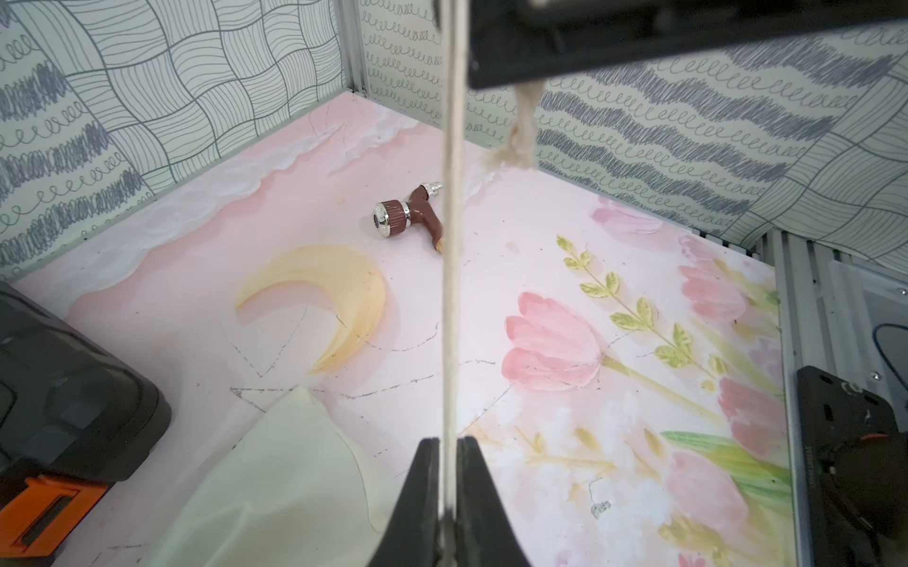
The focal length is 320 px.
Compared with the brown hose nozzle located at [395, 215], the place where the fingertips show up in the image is lower.
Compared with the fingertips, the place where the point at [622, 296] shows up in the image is higher.
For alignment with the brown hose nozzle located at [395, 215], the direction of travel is left.
